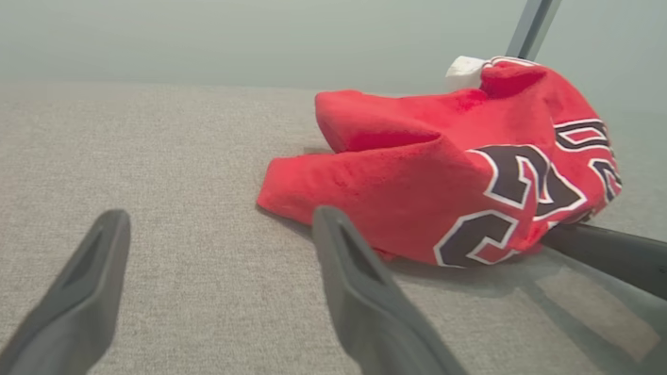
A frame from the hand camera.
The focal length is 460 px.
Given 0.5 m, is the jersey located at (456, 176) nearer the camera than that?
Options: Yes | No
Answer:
Yes
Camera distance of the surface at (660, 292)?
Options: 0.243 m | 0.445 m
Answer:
0.243 m
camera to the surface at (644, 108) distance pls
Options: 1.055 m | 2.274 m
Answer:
1.055 m
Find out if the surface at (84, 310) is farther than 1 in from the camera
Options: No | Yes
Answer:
Yes
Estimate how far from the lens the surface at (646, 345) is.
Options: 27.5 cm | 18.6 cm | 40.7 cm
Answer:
27.5 cm
